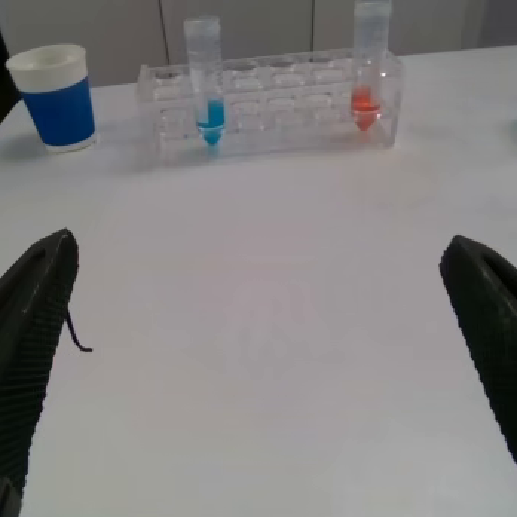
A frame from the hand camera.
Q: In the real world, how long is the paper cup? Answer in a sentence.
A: It's about 0.105m long.
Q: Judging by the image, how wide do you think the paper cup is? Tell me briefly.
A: 0.064m or so.
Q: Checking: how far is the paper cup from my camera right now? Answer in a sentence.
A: It's roughly 0.473m from the lens.
